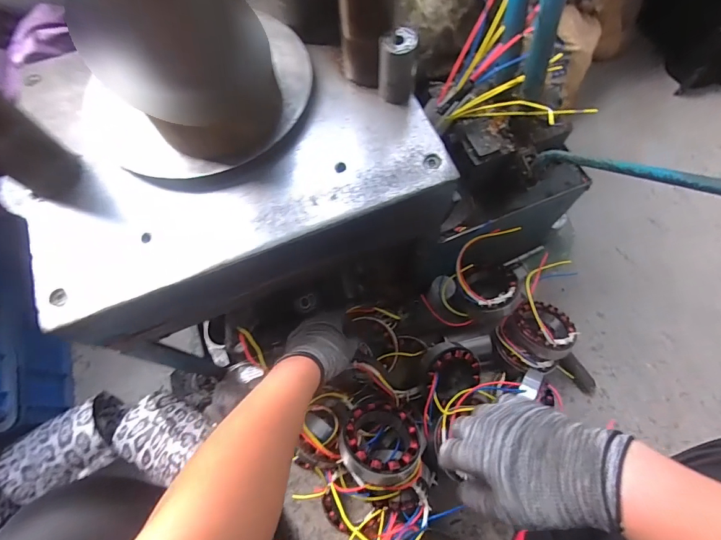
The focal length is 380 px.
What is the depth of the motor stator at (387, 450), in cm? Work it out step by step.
Opposite edges: (338, 445), (425, 445)
Physical span ≈ 13.0 cm
Span in pixels = 425 - 338 = 87 px
Distance from the camera = focal length * physical span / span in pixels = 380 * 13.0 / 87 = 56.8 cm
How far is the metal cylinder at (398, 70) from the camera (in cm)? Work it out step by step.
Opposite edges: (400, 26), (397, 105)
Physical span ≈ 9.0 cm
Span in pixels = sqrt((400 - 397)^2 + (105 - 26)^2) = 79 px
Distance from the camera = focal length * physical span / span in pixels = 380 * 9.0 / 79 = 43.3 cm
